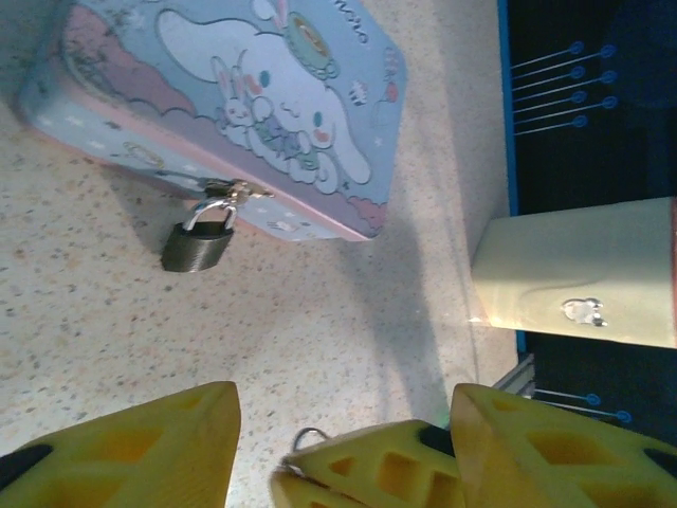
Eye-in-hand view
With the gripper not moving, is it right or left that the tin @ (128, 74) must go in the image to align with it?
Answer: right
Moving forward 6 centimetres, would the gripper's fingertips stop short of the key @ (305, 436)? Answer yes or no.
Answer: yes
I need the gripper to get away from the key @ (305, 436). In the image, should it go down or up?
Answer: up
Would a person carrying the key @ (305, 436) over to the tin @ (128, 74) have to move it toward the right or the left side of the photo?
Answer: left
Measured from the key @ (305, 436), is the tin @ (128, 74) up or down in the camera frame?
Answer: up
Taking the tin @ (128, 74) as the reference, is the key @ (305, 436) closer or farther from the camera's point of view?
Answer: farther
